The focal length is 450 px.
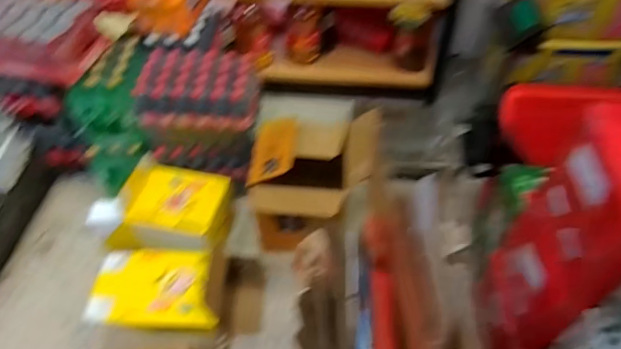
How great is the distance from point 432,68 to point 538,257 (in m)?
1.482

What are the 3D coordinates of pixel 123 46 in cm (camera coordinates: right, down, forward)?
(-65.9, -44.9, 159.5)

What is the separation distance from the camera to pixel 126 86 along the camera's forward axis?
1.503 metres

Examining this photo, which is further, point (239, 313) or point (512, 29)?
point (512, 29)

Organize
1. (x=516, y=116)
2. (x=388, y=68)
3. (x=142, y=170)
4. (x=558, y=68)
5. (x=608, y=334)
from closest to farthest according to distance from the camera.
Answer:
(x=608, y=334)
(x=516, y=116)
(x=142, y=170)
(x=558, y=68)
(x=388, y=68)

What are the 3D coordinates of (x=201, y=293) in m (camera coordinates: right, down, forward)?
(-0.310, 0.337, 1.286)

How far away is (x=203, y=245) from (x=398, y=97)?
4.136 ft

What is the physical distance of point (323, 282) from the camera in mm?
834

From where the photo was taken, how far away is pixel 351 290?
0.803 metres

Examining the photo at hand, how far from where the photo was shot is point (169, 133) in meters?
1.561

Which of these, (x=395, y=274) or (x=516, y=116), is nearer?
(x=395, y=274)

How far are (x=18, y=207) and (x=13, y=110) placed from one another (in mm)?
365

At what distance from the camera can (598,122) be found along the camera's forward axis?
0.674m

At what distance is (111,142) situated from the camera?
5.382 feet

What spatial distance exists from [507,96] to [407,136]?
698mm

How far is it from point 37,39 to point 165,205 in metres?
0.631

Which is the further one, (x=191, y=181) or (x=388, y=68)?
(x=388, y=68)

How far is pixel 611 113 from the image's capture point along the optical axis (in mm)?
659

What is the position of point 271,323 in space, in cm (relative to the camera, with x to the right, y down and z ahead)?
(-13.2, 49.9, 151.9)

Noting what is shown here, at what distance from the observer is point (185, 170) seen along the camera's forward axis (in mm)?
1644

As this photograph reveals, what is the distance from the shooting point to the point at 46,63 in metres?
1.365

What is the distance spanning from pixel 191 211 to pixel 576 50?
155.4 cm

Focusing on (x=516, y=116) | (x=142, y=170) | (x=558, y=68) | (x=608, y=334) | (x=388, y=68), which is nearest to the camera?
(x=608, y=334)
